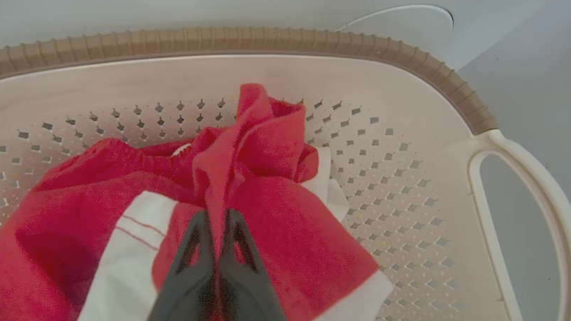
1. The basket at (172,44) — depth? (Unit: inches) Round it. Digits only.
7
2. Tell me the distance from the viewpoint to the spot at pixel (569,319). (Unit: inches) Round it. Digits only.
6
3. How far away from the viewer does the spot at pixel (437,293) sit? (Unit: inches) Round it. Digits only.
9
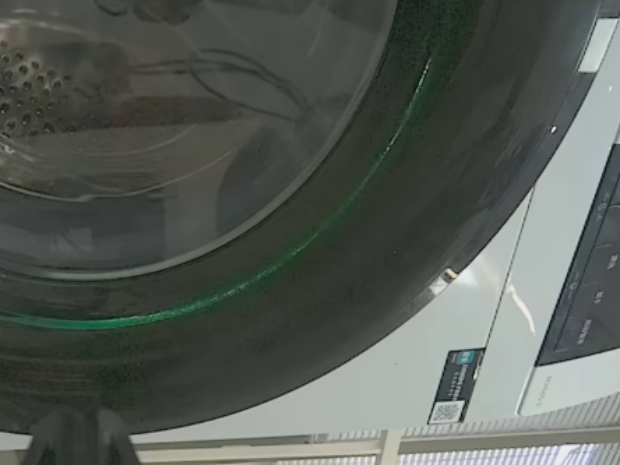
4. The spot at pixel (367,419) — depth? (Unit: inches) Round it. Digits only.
21
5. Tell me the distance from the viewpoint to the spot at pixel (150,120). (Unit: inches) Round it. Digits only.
17
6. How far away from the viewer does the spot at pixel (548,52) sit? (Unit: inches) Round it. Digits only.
15
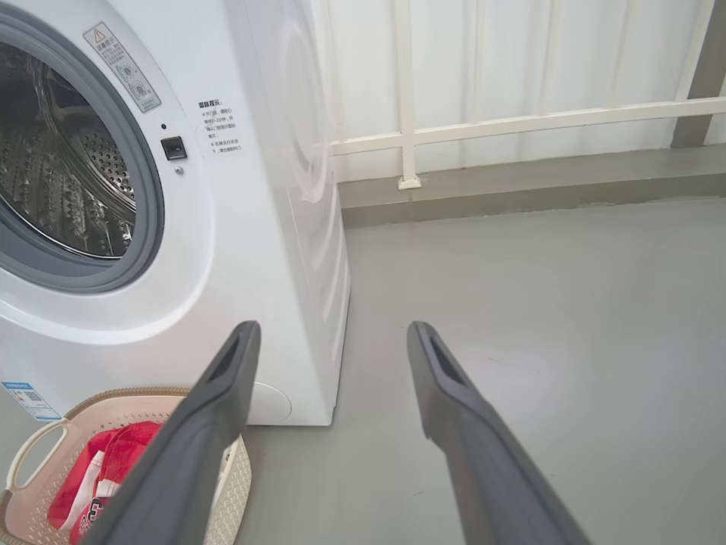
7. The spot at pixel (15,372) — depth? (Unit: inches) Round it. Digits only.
23
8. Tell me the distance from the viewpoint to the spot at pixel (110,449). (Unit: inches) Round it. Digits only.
17
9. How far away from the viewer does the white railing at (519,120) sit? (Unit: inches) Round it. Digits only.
51
